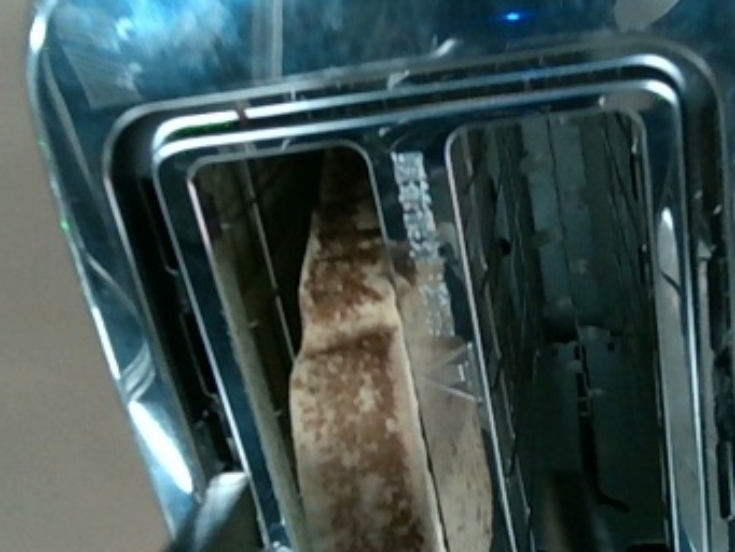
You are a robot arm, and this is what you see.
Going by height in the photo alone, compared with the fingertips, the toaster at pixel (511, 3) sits higher.
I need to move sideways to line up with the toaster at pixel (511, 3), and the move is 0.021m to the right.
